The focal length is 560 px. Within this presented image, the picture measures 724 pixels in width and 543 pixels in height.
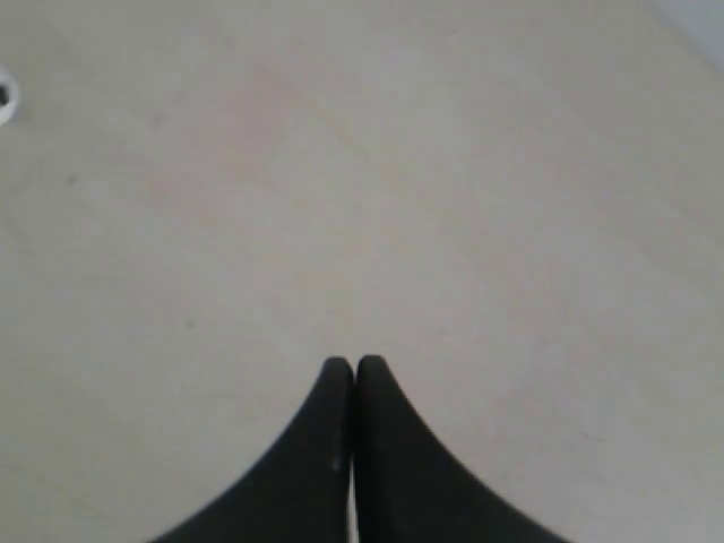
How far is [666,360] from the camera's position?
0.348m

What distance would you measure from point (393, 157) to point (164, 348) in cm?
15.6

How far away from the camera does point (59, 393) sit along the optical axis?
0.819 feet

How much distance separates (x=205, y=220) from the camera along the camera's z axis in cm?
27.8

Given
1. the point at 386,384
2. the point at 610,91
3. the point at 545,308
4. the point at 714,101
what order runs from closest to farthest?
1. the point at 386,384
2. the point at 545,308
3. the point at 610,91
4. the point at 714,101

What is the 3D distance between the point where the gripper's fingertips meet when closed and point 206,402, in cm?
16.9

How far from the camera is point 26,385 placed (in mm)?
246

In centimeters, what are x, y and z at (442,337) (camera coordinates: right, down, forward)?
(4.5, 4.9, 30.7)

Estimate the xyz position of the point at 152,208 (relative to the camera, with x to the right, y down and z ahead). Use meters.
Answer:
(-0.101, -0.019, 0.271)

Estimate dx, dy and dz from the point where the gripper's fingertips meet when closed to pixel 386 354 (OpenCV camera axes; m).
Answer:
(0.014, 0.025, 0.176)

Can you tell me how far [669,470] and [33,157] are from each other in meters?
0.387

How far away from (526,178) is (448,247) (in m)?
0.069

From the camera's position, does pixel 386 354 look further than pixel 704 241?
No

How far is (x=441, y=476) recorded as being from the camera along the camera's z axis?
74 millimetres

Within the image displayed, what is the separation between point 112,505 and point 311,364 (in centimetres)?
10.7

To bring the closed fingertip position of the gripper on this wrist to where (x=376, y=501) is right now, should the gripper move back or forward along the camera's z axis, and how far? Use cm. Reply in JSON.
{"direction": "back", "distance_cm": 5.1}

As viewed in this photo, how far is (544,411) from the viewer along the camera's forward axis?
12.56 inches

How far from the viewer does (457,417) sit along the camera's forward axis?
0.995ft

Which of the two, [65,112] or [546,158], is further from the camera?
[546,158]

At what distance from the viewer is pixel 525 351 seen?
321 millimetres

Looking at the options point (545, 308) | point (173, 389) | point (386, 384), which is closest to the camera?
point (386, 384)

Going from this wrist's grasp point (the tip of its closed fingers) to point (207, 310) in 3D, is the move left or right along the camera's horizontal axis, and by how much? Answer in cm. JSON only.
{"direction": "left", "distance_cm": 7.4}

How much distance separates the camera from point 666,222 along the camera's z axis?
364mm

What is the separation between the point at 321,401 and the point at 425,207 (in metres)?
0.229

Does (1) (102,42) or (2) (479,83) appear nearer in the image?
(1) (102,42)

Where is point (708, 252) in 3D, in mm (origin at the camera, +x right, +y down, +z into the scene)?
(229, 3, 371)

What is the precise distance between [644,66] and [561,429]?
0.246 metres
